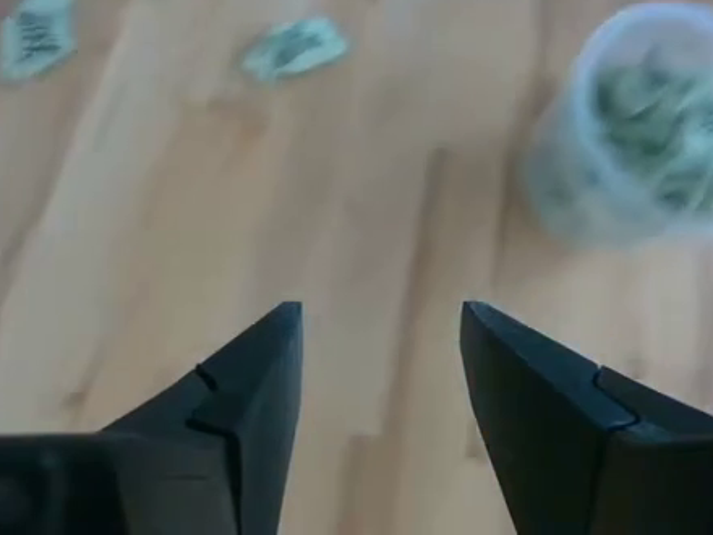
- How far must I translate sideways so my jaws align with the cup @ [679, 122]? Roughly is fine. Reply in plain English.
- About 128 mm to the right.
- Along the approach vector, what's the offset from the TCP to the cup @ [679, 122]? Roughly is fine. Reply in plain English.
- About 123 mm.
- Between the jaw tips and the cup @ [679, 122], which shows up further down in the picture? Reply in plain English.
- In the picture, the jaw tips appear further down.
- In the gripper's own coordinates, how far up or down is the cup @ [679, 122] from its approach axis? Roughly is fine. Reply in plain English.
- Go 25 mm up.
